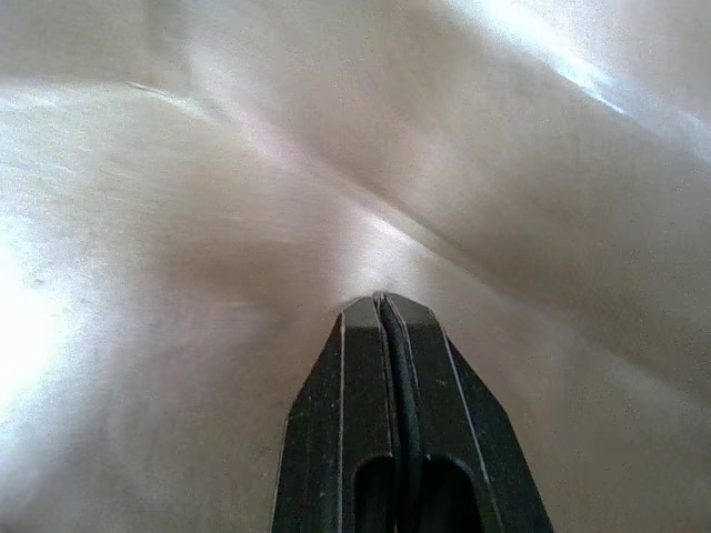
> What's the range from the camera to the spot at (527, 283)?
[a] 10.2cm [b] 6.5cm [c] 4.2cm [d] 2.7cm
[a]
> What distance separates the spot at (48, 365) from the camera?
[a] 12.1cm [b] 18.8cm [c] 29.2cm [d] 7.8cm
[d]
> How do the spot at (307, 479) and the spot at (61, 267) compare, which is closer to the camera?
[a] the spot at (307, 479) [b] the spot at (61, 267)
[a]
